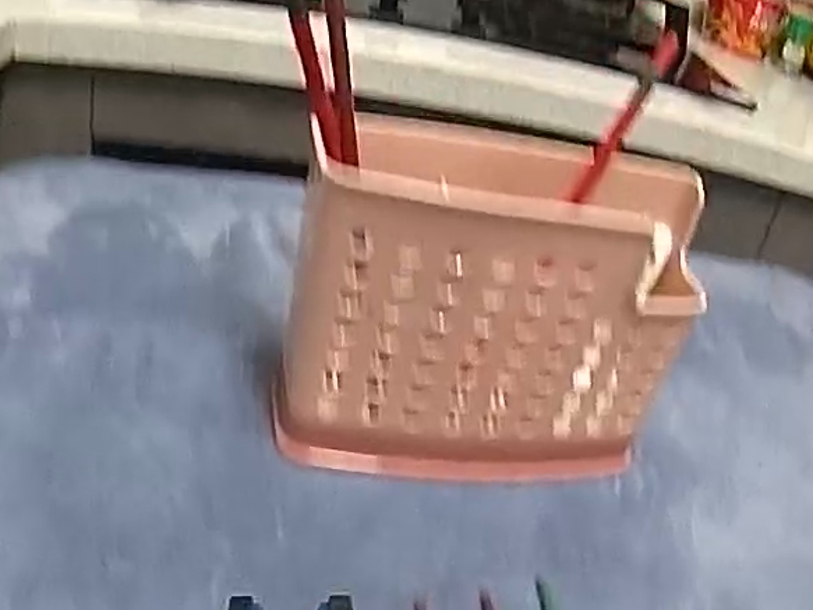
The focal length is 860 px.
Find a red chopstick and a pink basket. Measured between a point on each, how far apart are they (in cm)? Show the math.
Red chopstick: pixel (632, 110), depth ≈ 35.5 cm
Pink basket: pixel (477, 325), depth ≈ 35.1 cm
Difference across the image ≈ 12.8 cm
Depth difference = 35.5 − 35.1 = 0.4 cm
Straight-line distance = √(difference across the image² + depth difference²) = √(12.8² + 0.4²) = 12.8 cm
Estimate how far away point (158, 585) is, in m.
0.339
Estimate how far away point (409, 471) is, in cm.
40.1
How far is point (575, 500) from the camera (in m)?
0.404
